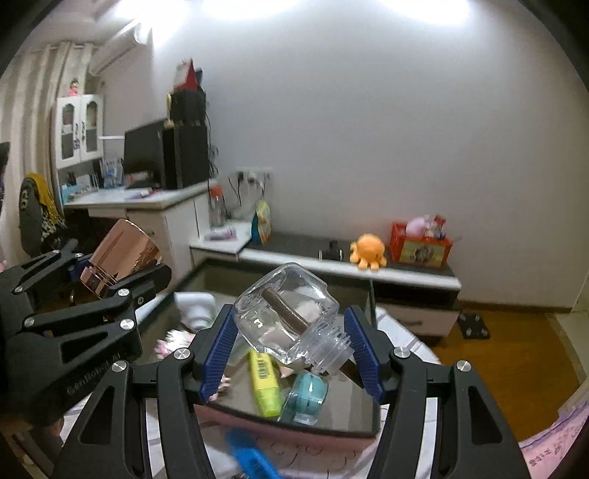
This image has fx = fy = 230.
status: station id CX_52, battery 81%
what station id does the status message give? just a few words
CX_52

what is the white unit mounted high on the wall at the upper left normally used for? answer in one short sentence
it's an air conditioner, used for cooling a room.

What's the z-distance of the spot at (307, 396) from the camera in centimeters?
17.1

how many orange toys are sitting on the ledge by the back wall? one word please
one

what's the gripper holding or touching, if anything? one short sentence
it's holding a clear, see-through round container.

